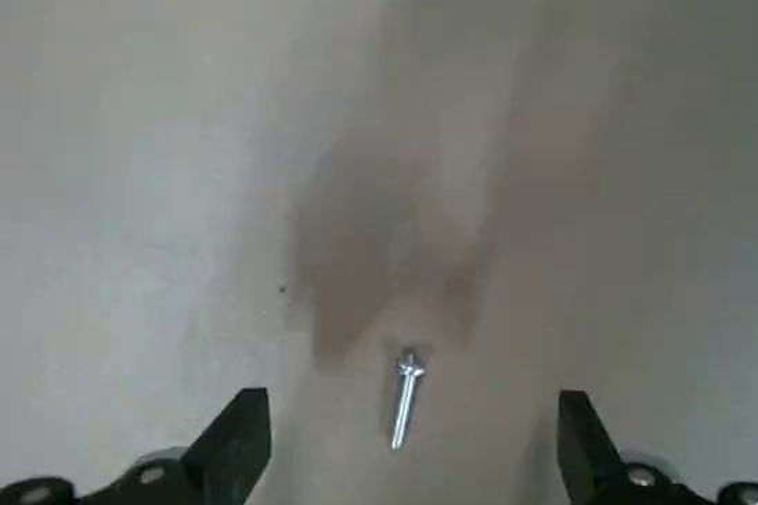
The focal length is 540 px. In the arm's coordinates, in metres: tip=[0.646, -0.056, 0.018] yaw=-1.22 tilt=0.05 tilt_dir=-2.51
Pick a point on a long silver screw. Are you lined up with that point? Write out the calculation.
Long silver screw: at (410, 368)
Spot straight below the gripper: (419, 378)
Gap right in the image: about -0.003 m
Gap up in the image: about 0.003 m
Image right, in the arm's axes = (cos(yaw), sin(yaw)) = (cos(-1.22), sin(-1.22)) = (0.344, -0.939)
Image up, in the arm's axes = (-sin(yaw), cos(yaw)) = (0.939, 0.344)
Move = gap right * image right + gap up * image up = -0.003 * (0.344, -0.939) + 0.003 * (0.939, 0.344) = (0.002, 0.004) m
Goal = tip + move = (0.646, -0.056) + (0.002, 0.004) = (0.648, -0.052) m
Length of the move = sqrt(0.002^2 + 0.004^2) = 0.004 m
Lined up (within 0.02 m)? 0.004 < 0.02, so yes
